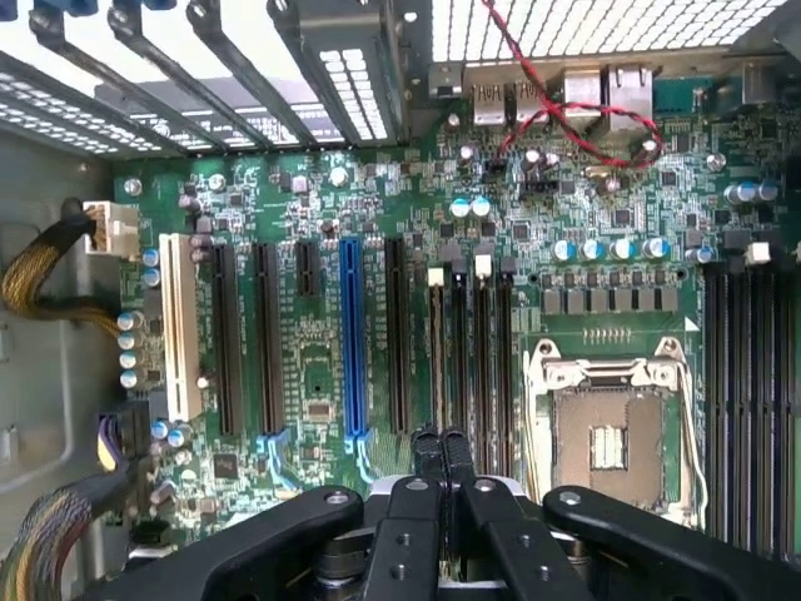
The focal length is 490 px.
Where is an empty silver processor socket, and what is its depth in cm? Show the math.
Position in the image: (608, 432)
Edges: (533, 432), (693, 430)
Size in pixels = √((693 - 533)² + (432 - 430)²) = 160 px
True size ≈ 7.2 cm
Depth = focal length · true size / size in pixels = 490 · 7.2 / 160 = 22.1 cm
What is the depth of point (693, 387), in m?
0.226
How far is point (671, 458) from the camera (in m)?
0.227
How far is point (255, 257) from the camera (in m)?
0.226
